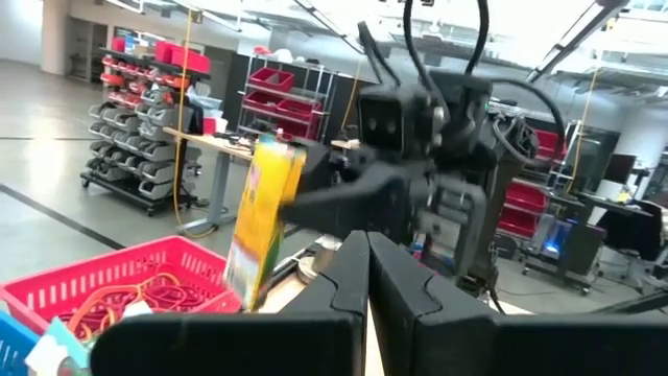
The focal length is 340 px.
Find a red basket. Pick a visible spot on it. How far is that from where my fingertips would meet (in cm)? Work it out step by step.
Where the fingertips would meet: at (368, 250), depth ≈ 11.0 cm
Red basket: at (272, 78), depth ≈ 514.5 cm
Forward = object depth − fingertip depth = 514.5 − 11.0 = 503.5 cm
Right of the fingertips ≈ -98.3 cm
Down from the fingertips ≈ -173.0 cm
Straight-line distance = √(forward² + right² + down²) = √(503.5² + (-98.3)² + (-173.0)²) = 541.4 cm
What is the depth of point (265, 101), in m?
5.13
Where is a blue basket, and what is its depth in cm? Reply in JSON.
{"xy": [19, 338], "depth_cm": 20.0}
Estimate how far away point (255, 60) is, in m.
5.21
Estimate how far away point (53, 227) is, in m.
2.27
